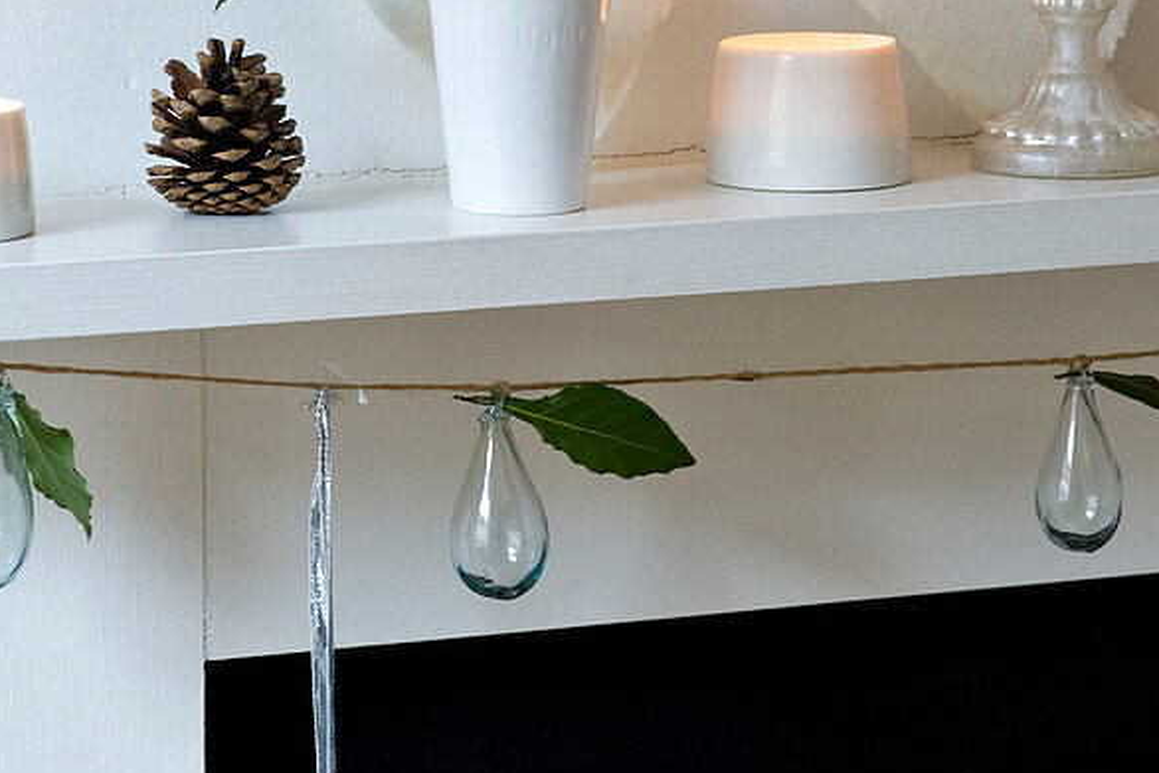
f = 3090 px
To pick up the clear glass teardrop ornament located at (x=499, y=515), how wide is it across in m? -> 0.04 m
If you measured the clear glass teardrop ornament located at (x=499, y=515) with a tape, what would you get along its longest side in m? -> 0.08 m
Distance from the silver ribbon located at (x=321, y=627) to the white ceramic plant pot located at (x=519, y=93) in m? -> 0.24 m
